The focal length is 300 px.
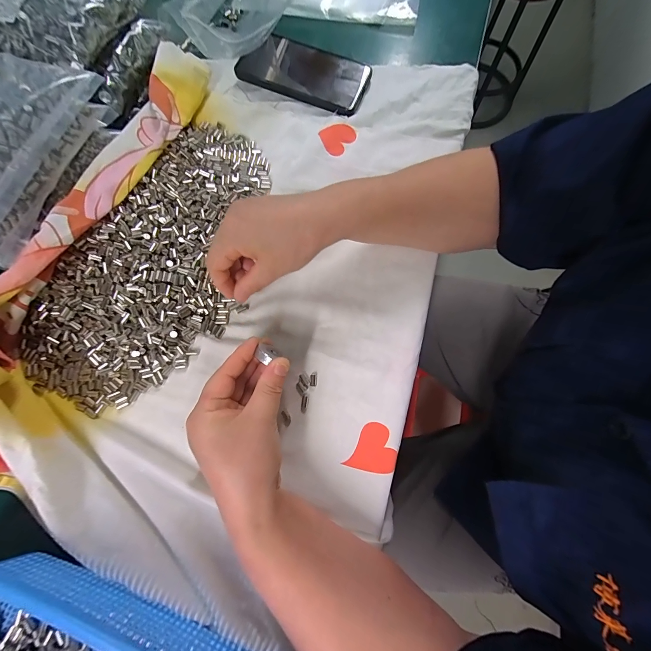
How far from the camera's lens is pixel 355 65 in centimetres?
37.9

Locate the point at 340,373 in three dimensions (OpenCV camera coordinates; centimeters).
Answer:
(1.5, 4.5, 28.5)

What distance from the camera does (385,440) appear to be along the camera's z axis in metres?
0.270

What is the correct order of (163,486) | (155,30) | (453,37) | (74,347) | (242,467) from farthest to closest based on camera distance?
(453,37), (155,30), (74,347), (163,486), (242,467)

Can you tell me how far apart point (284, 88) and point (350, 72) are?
0.283 feet

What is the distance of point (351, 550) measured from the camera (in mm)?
222

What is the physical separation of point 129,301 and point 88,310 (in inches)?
1.59

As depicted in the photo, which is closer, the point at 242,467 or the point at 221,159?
the point at 242,467

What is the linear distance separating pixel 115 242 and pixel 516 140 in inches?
15.17

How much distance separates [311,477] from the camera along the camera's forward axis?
10.27 inches

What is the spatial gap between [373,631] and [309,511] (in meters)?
0.077

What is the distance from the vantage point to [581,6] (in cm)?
87.8

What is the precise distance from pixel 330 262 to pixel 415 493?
32.5 centimetres

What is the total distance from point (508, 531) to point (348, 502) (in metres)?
0.121

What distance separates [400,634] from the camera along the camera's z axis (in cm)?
18.8

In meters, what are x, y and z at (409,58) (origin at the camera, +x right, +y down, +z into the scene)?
(0.111, -0.352, 0.396)

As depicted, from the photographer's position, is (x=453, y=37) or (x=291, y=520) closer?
(x=291, y=520)

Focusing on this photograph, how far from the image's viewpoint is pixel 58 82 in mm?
273

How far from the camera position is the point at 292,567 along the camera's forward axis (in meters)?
0.189

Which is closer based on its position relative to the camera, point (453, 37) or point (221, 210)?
point (221, 210)

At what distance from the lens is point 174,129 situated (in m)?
0.347

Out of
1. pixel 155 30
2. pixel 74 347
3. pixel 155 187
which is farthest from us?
pixel 155 30

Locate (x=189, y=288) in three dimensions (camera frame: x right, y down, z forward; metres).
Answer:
(-0.138, -0.037, 0.303)
